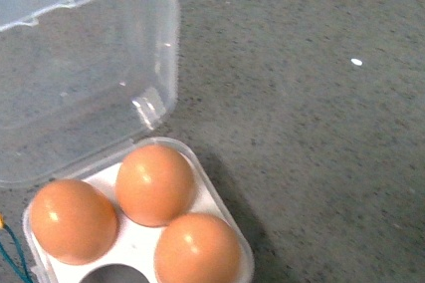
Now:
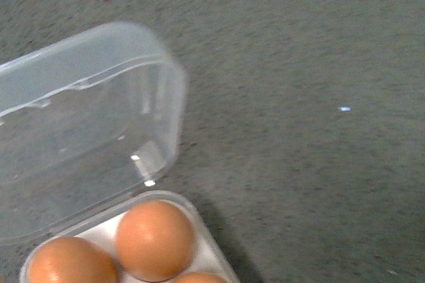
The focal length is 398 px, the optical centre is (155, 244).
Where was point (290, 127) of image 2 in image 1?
[298, 81]
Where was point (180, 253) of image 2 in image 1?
[179, 196]
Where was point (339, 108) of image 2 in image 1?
[351, 61]
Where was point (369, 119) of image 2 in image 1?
[382, 72]
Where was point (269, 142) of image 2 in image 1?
[276, 97]
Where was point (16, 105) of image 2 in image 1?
[6, 24]
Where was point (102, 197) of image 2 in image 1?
[104, 146]
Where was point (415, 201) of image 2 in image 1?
out of view
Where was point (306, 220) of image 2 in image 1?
[311, 174]
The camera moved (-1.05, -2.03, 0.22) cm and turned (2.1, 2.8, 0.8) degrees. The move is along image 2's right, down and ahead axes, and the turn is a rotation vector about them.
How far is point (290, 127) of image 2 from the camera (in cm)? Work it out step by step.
Match in image 1: (298, 81)
Lens distortion: small
Without the rotation = (298, 81) rotated by (-2.1, -2.8, -0.8) degrees = (272, 98)
Disparity in y = 98 − 127 = -29 px
Pixels from centre = 98 − 244 = -146 px
Depth = (focal length × move down − pixels from centre × move ahead) ÷ disparity = (398 × (-2.03) − (-146) × 0.22) ÷ (-29) = (-807.94 − (-32.12)) ÷ (-29) = -775.82 ÷ (-29) = 26.8 cm
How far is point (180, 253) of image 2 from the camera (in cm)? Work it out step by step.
Match in image 1: (179, 196)
Lens distortion: small
Without the rotation = (179, 196) rotated by (-2.1, -2.8, -0.8) degrees = (159, 211)
Disparity in y = 211 − 253 = -42 px
Pixels from centre = 211 − 244 = -33 px
Depth = (focal length × move down − pixels from centre × move ahead) ÷ disparity = (398 × (-2.03) − (-33) × 0.22) ÷ (-42) = (-807.94 − (-7.26)) ÷ (-42) = -800.68 ÷ (-42) = 19.1 cm
